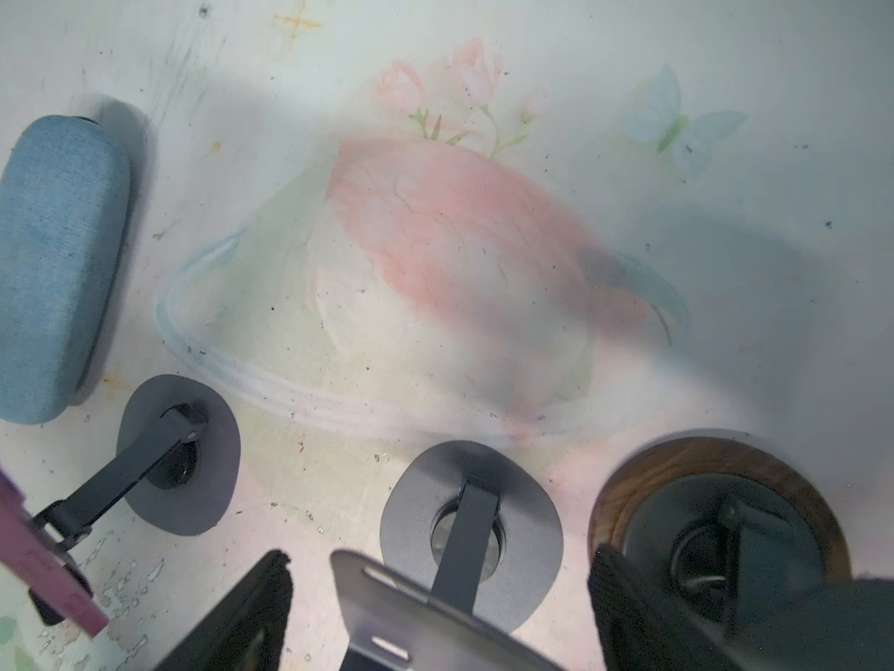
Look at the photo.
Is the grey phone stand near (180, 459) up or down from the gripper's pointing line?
Down
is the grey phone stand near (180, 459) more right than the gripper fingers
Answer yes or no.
No
